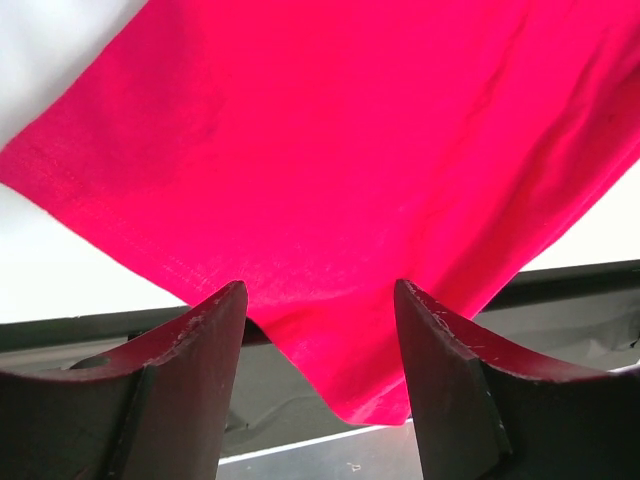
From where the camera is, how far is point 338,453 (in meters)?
0.35

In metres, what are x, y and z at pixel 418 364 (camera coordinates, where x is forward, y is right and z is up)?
(0.114, 0.029, -0.038)

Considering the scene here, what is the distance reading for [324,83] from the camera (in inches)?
6.76

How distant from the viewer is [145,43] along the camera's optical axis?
0.481ft

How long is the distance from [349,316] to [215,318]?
0.16 m

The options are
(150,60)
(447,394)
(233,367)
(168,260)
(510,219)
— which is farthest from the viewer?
(510,219)

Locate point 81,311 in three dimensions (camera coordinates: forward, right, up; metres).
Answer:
(0.202, -0.126, -0.039)

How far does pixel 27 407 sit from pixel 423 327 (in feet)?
0.29

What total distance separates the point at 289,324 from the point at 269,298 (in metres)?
0.03

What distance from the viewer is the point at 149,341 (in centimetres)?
8.7

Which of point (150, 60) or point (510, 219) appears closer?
point (150, 60)

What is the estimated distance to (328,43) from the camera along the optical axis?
16.3 centimetres

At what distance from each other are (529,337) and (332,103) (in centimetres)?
27.8

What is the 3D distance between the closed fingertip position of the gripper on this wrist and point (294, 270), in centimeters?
7.7

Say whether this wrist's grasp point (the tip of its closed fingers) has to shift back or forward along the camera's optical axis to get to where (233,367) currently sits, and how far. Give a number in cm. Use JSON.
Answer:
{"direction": "back", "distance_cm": 2.0}

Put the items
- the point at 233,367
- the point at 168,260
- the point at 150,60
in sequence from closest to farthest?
the point at 233,367
the point at 150,60
the point at 168,260

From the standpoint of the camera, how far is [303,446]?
32.5 centimetres

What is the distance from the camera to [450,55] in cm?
18.0

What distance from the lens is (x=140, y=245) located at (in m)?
0.19

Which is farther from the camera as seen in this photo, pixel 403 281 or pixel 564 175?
pixel 564 175

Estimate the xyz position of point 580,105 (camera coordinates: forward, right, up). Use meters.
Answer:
(0.209, 0.141, 0.071)

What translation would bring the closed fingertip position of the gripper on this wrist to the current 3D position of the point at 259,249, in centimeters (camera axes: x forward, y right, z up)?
(6.1, -3.2, 1.1)

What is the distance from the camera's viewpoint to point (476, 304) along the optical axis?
238mm

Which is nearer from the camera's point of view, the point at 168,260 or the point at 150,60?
the point at 150,60

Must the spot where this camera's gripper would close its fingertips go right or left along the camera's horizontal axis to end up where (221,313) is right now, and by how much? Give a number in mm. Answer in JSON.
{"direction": "left", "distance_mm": 27}

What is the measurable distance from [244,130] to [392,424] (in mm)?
236

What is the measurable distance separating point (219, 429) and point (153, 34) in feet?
0.46
